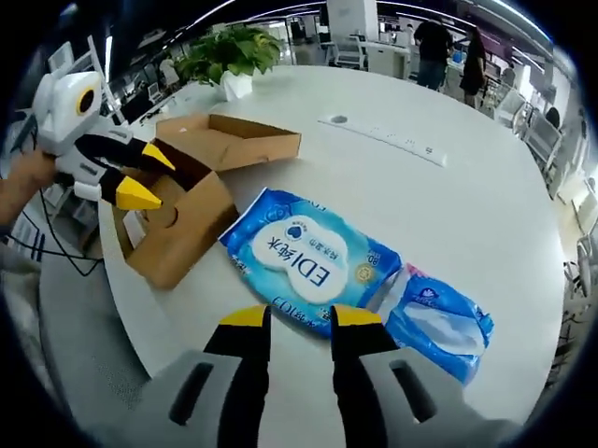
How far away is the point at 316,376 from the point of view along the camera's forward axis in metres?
0.150

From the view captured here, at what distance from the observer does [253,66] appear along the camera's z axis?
507 mm

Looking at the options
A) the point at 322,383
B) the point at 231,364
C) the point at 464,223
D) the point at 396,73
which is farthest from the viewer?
the point at 396,73

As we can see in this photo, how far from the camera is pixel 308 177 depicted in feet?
0.999

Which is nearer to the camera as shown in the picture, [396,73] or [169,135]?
[169,135]

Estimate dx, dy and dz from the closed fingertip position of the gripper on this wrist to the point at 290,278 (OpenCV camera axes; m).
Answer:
(-0.020, 0.000, 0.055)

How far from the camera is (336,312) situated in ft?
0.310

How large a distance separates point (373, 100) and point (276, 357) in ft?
2.069

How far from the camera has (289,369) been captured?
158 mm

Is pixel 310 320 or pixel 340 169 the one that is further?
pixel 340 169

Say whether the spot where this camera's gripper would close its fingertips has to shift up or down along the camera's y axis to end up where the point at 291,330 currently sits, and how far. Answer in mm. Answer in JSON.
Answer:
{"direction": "down", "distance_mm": 60}

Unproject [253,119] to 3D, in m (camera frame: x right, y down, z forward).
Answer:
(-0.120, -0.267, 0.464)

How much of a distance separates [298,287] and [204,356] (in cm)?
12.7

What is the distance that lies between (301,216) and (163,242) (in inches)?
6.41

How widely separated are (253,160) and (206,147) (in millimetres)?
112

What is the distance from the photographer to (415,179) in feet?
0.911

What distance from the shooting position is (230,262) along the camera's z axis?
237 mm

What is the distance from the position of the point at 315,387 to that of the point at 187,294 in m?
0.192

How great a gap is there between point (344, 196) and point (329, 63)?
11.936ft

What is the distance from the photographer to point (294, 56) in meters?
3.725

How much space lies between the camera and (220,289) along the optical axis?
0.712 ft

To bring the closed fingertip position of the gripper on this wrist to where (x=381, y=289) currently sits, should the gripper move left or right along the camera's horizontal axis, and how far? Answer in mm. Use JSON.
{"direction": "right", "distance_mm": 72}

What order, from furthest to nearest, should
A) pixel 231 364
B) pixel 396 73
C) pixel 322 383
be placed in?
1. pixel 396 73
2. pixel 322 383
3. pixel 231 364

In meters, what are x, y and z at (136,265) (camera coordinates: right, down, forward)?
(-0.182, 0.050, 0.161)

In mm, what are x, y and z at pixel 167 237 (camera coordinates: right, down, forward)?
(-149, 19, 187)

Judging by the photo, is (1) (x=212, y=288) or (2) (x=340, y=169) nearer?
(1) (x=212, y=288)

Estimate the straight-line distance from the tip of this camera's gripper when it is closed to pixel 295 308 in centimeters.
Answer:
4.7
